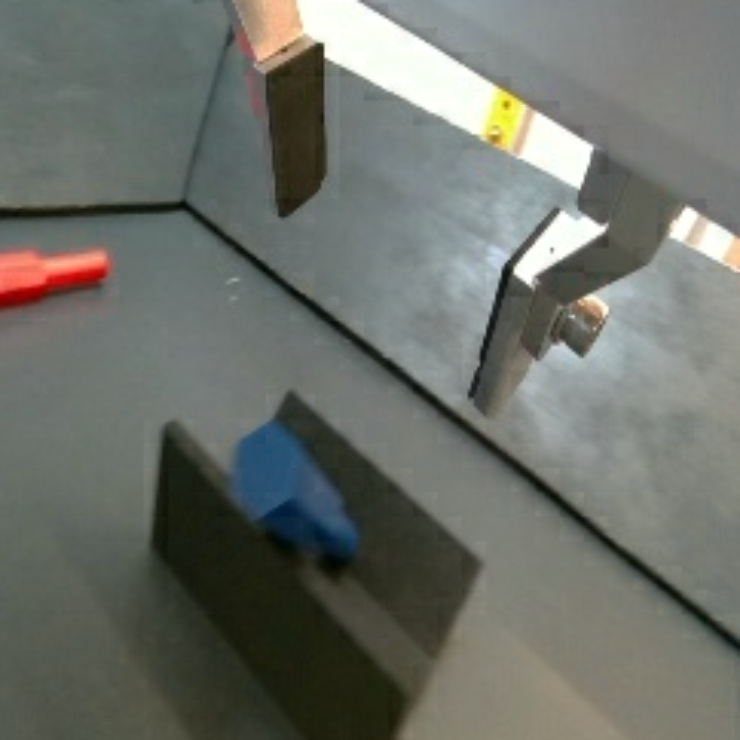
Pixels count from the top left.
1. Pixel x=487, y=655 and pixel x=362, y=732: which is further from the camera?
Pixel x=487, y=655.
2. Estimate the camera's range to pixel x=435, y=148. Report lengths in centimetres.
Approximately 46.5 cm.
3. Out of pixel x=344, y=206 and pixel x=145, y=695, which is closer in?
Pixel x=145, y=695.
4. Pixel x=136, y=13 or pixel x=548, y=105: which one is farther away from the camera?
Pixel x=136, y=13.
